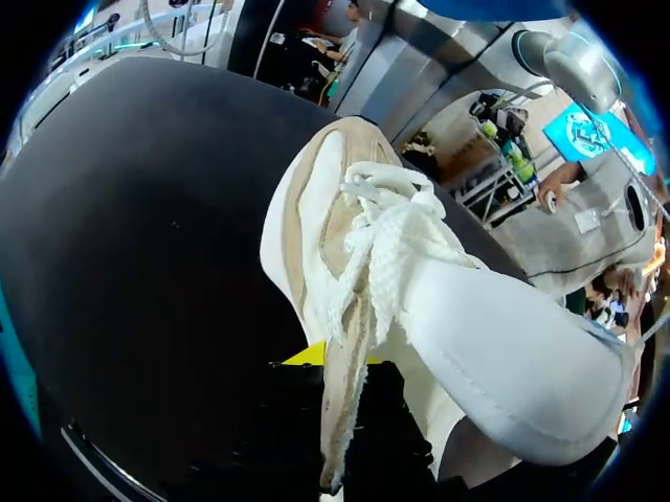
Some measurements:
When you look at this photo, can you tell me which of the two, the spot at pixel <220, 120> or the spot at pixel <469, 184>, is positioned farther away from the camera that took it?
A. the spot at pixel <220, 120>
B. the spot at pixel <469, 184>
B.
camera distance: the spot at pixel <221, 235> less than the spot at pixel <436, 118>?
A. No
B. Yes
B.
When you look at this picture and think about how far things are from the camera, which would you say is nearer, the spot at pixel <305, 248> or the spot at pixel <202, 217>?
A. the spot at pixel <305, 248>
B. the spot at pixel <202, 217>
A.
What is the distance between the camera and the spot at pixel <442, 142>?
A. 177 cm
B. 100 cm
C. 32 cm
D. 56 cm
A.
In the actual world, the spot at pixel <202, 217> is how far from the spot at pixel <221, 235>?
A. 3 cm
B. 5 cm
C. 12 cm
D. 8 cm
A.
